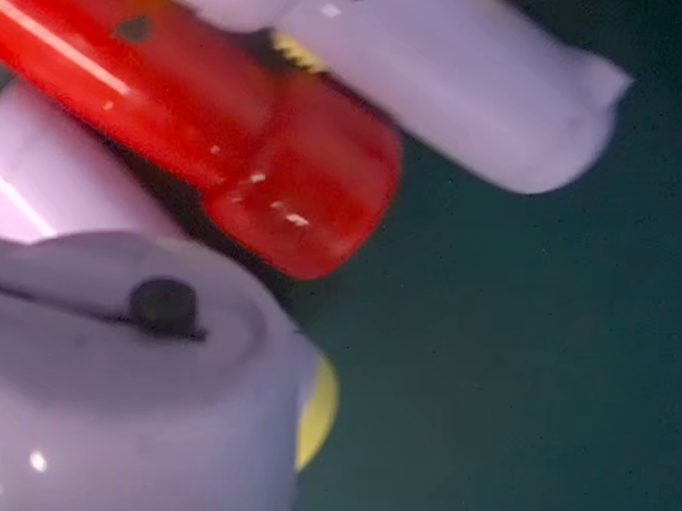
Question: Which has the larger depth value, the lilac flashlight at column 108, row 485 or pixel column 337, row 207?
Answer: pixel column 337, row 207

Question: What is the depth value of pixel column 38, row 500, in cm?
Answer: 6.1 cm

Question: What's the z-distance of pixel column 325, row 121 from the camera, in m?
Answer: 0.181 m

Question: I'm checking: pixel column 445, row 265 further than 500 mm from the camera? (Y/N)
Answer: N

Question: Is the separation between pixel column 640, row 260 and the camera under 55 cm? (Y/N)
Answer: Y

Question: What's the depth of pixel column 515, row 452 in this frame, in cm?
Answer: 28.6 cm

